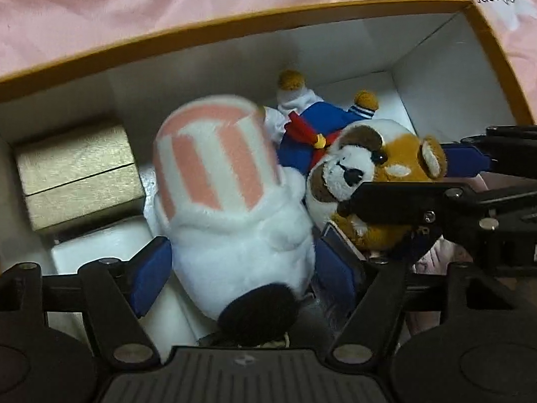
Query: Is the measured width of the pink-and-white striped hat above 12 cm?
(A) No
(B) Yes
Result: (A) No
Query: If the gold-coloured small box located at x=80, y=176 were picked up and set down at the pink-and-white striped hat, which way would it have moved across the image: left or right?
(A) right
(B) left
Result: (A) right
